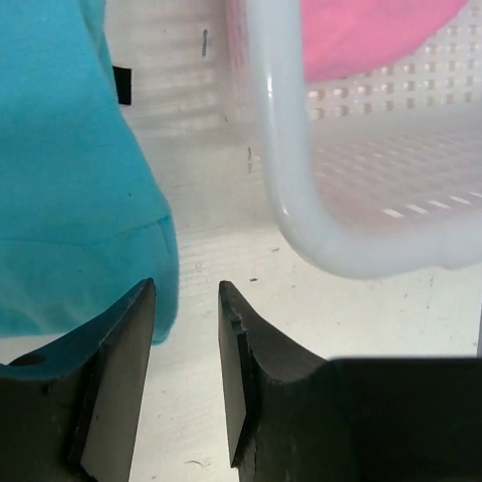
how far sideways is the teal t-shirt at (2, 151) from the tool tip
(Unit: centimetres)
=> left by 7.6 cm
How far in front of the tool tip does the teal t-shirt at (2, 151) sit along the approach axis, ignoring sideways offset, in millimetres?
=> approximately 50 mm
